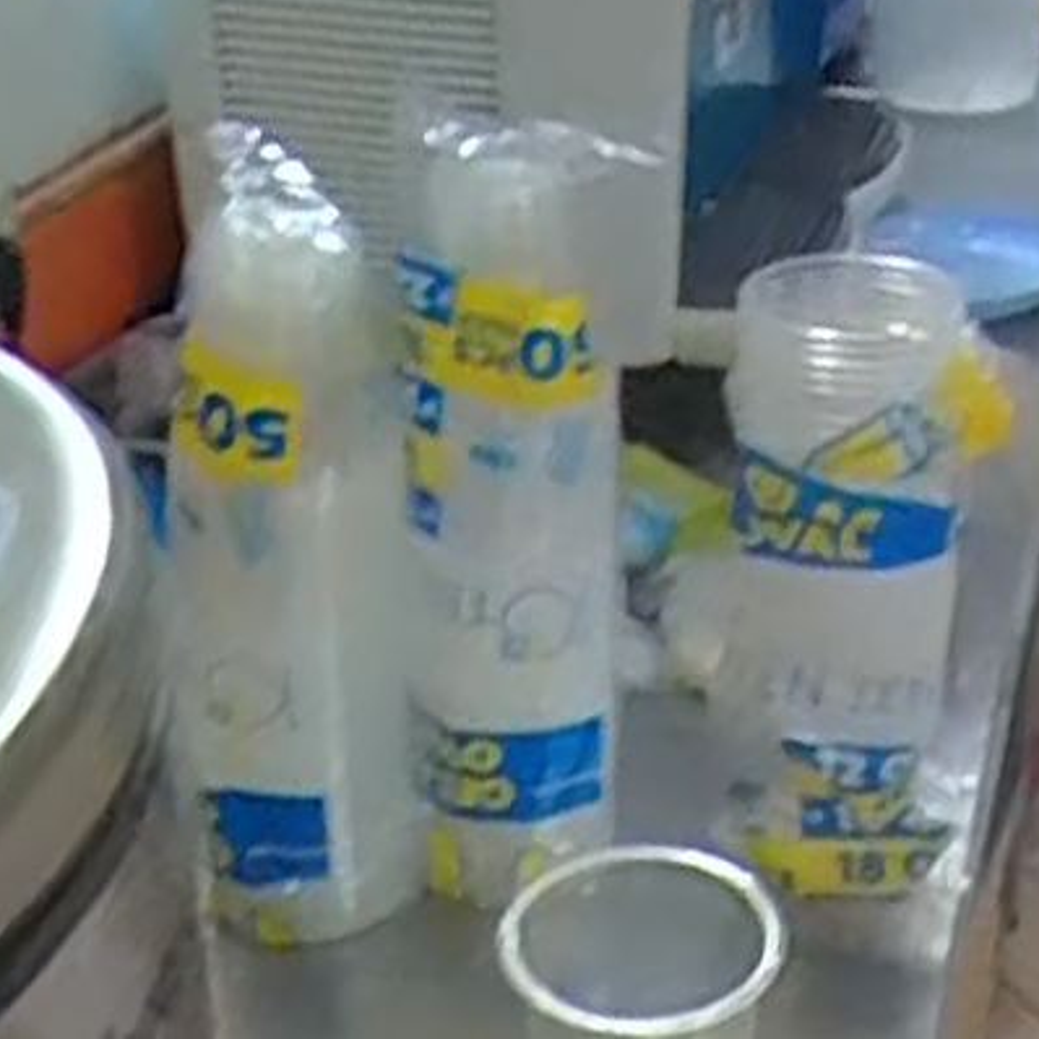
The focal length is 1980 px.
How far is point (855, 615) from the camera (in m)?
0.817
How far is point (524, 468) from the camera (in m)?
0.805
